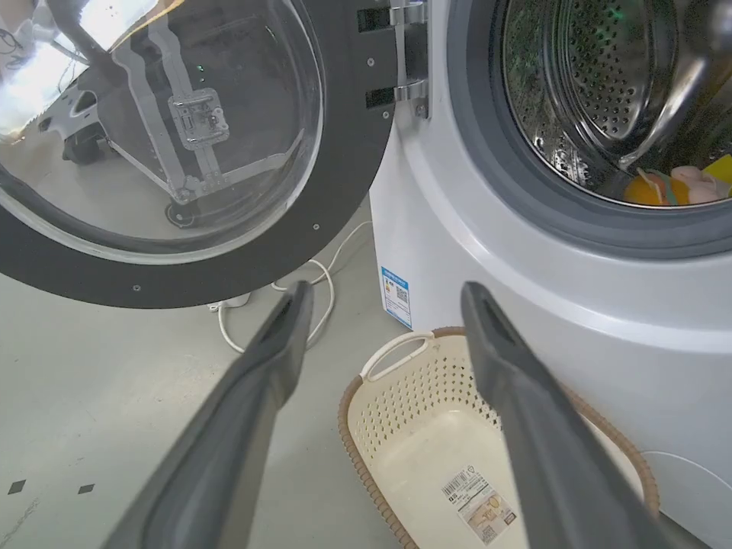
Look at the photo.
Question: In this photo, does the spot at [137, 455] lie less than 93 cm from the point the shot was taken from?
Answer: Yes

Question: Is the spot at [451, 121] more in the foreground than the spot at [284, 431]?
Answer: Yes

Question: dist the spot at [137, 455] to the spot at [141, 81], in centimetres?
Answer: 55.3 cm

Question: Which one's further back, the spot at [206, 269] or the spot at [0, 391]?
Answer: The spot at [0, 391]

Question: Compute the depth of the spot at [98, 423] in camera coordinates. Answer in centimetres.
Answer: 64.0 cm

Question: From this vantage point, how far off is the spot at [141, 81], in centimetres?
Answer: 30.1 cm

